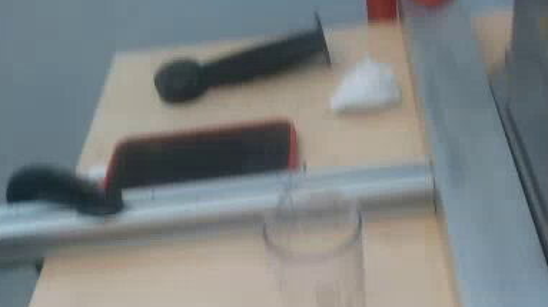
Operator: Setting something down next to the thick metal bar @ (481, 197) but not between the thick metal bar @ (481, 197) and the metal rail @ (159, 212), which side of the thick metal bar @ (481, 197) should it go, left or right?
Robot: right
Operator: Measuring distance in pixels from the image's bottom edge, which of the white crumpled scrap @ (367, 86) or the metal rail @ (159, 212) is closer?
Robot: the metal rail
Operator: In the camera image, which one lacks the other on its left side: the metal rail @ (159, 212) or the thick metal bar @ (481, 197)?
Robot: the metal rail
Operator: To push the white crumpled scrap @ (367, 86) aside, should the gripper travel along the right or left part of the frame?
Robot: right
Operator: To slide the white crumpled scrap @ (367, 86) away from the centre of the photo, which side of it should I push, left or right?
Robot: left
